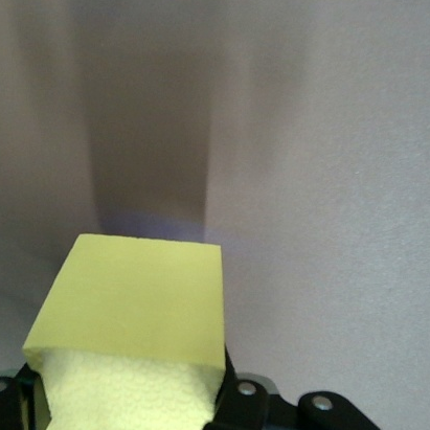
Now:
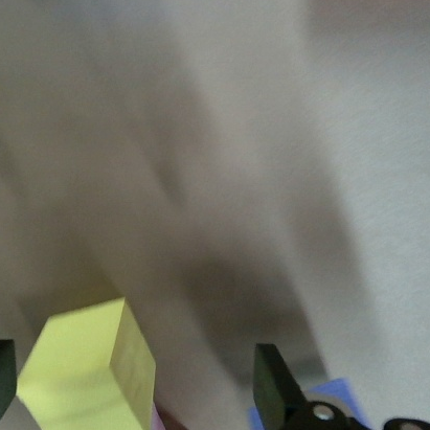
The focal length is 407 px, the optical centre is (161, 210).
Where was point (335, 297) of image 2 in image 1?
out of view
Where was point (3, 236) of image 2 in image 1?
[134, 119]
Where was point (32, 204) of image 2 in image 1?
[189, 96]
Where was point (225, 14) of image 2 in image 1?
out of view
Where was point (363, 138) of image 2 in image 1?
out of view
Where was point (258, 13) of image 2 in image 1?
out of view
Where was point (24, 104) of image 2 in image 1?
out of view
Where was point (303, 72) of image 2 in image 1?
out of view
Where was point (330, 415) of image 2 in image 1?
on the gripper
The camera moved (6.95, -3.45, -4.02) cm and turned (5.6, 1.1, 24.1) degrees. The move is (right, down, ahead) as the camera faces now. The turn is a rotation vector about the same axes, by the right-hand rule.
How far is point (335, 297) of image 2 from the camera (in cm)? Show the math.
In image 1: out of view, so can't triangulate
Estimated depth ≈ 24.9 cm
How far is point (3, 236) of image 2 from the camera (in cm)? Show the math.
In image 1: (134, 119)
Lens distortion: small
With the camera's turn undone = (134, 119) rotated by (-5.6, -1.1, -24.1) degrees = (101, 179)
Shift in x = 101 − 3 = 98 px
Pixels from centre = 101 − 161 = -60 px
Depth = (focal length × move right − pixels from centre × move ahead) ÷ shift = (407 × 6.95 − (-60) × (-4.02)) ÷ 98 = (2828.65 − 241.2) ÷ 98 = 2587.45 ÷ 98 = 26.4 cm
